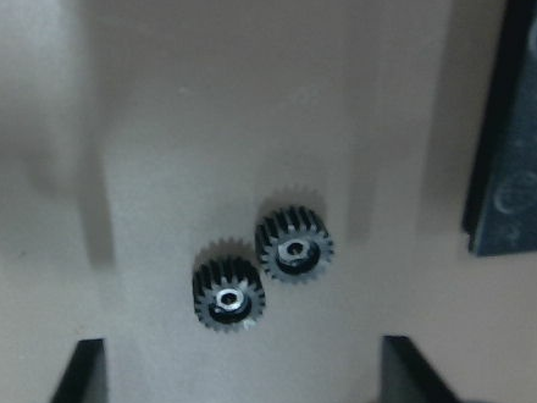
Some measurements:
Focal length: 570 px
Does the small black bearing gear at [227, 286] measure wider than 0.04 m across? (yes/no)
no
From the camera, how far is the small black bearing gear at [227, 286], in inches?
6.6
